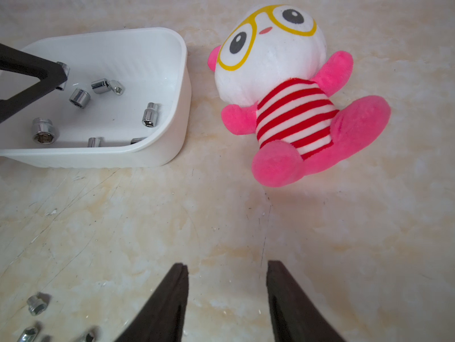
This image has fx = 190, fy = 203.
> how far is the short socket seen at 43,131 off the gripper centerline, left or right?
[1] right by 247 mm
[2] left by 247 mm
2
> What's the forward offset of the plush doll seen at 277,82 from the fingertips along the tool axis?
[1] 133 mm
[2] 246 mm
1
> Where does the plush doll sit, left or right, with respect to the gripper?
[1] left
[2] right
2
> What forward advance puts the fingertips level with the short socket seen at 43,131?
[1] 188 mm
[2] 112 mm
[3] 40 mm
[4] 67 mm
1
